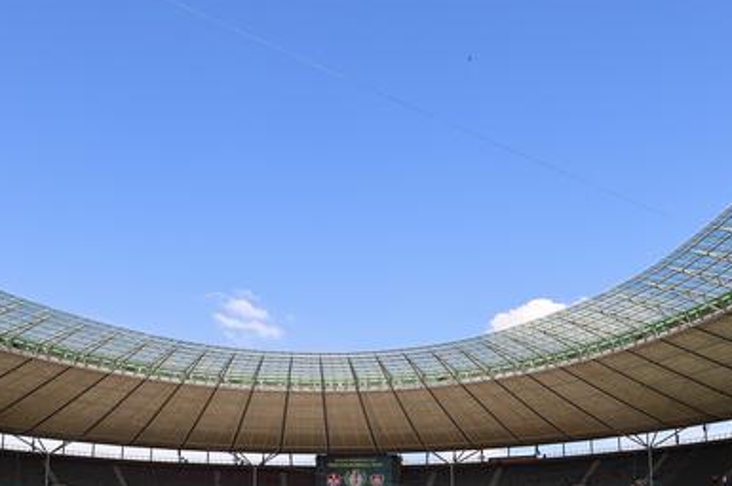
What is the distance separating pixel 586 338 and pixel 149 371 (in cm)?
2990

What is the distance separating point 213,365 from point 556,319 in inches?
971

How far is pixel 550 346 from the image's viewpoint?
68256 mm

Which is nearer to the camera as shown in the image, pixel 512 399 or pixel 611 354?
pixel 611 354

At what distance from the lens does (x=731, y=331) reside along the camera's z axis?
6021 cm

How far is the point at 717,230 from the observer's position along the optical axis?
50527 millimetres

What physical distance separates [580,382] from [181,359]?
27.9 meters

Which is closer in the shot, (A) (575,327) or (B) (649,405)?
(A) (575,327)

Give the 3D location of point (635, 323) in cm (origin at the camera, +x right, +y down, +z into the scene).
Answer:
(1619, 487, 6305)

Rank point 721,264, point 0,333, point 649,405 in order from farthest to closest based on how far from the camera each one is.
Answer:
point 649,405
point 0,333
point 721,264

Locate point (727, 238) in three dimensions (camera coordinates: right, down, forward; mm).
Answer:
(17417, -211, 50912)

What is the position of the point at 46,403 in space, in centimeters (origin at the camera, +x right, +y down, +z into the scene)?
(-2382, 1199, 7687)

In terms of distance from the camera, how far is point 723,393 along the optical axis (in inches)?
2891

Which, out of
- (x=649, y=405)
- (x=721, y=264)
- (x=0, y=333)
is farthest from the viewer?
(x=649, y=405)

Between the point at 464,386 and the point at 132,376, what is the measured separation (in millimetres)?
23846

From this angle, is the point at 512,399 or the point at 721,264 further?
the point at 512,399

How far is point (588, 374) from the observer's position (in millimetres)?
71427

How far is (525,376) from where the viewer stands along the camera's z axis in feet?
239

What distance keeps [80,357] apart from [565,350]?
32.0 metres

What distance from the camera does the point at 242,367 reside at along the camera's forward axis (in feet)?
245

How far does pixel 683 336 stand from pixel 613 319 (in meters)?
4.15

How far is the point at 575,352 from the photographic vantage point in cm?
6817

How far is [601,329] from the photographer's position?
64.8 m
